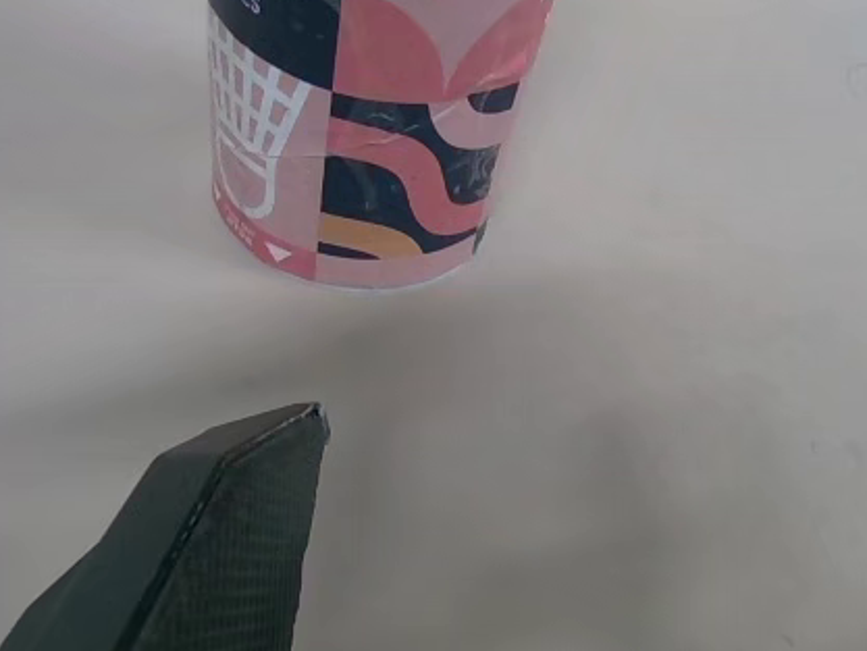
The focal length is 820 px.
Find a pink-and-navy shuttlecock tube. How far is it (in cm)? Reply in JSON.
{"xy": [377, 28], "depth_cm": 13.3}
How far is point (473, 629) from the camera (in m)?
0.138
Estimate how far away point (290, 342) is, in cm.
17.0
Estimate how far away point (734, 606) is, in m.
0.157
